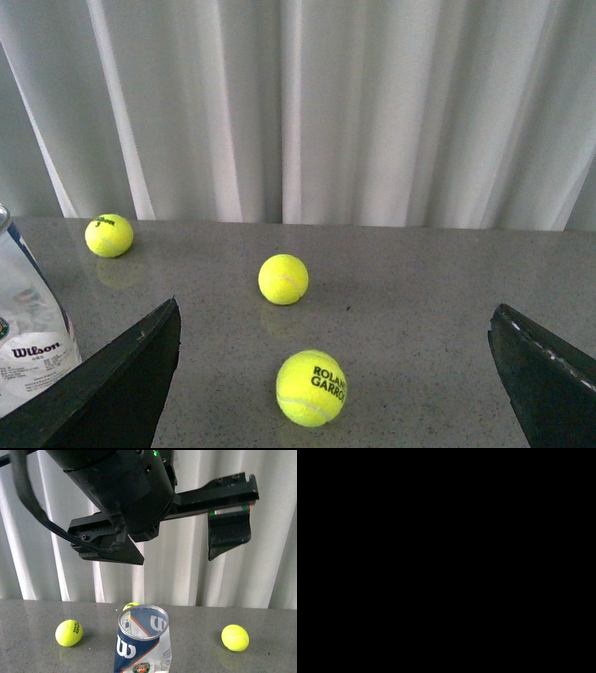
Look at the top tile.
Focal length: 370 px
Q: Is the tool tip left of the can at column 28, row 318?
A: No.
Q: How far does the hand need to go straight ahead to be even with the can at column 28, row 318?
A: About 13.1 cm.
